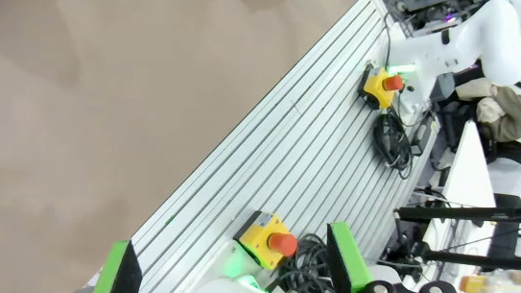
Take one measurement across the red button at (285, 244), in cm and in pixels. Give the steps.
Actual size ~ 5.1 cm
Opposite edges: (267, 242), (297, 246)
Size in pixels = sqrt((297 - 267)**2 + (246 - 242)**2) = 30 px
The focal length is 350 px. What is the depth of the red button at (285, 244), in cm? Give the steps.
Depth = focal length * actual size / size in pixels = 350 * 5.1 / 30 = 59.5 cm
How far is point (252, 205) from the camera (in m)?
0.647
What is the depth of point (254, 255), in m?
0.637
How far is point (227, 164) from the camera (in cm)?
62.2
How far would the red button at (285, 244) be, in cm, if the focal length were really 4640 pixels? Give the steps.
Depth = focal length * actual size / size in pixels = 4640 * 5.1 / 30 = 788.8 cm
